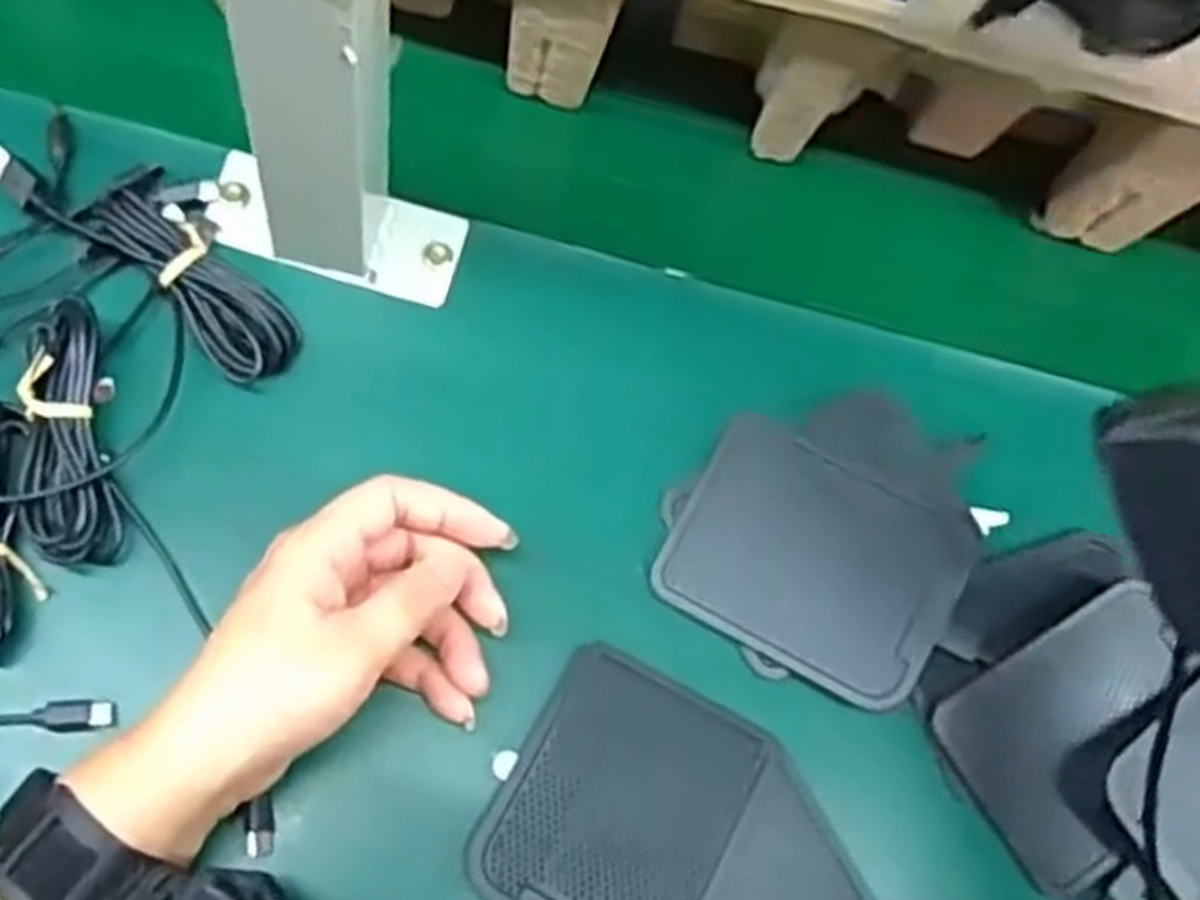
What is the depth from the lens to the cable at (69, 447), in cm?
43.0
